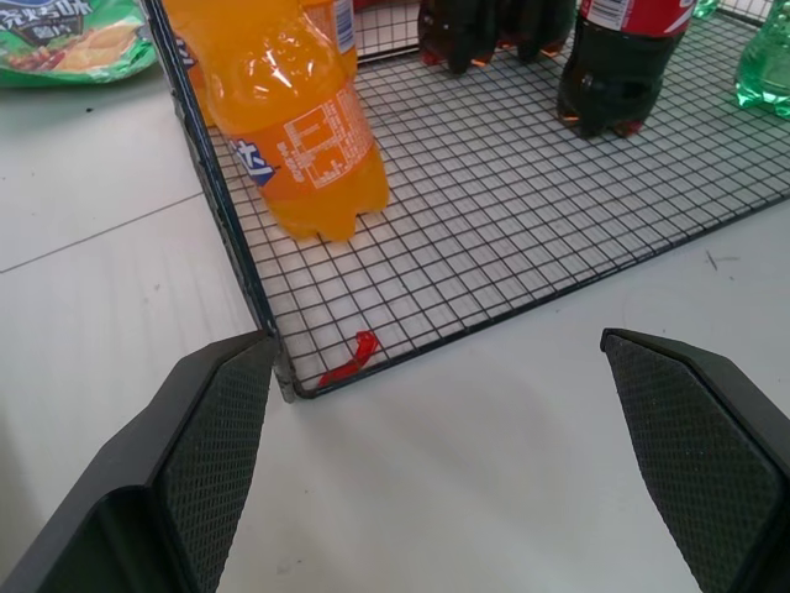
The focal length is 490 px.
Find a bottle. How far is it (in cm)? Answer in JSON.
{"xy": [626, 40], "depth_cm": 26.2}
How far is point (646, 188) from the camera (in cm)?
28.2
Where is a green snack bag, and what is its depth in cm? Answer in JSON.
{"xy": [56, 42], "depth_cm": 36.6}
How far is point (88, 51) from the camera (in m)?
0.355
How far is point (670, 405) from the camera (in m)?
0.080
